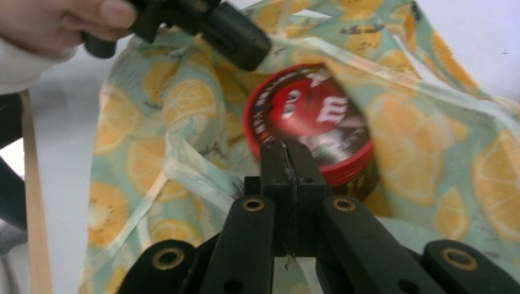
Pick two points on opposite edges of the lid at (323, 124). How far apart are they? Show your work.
Real span ≈ 6.2 cm
Edges: (251, 96), (372, 144)
Span in pixels = √((372 - 251)² + (144 - 96)²) = 130 px
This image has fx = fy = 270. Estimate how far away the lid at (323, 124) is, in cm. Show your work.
Depth = focal length × real span / span in pixels = 270 × 6.2 / 130 = 12.9 cm
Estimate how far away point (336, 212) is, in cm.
6.7
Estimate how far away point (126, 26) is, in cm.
16.5
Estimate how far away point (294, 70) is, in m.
0.138
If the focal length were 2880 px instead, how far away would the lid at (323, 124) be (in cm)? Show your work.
Depth = focal length × real span / span in pixels = 2880 × 6.2 / 130 = 137.4 cm
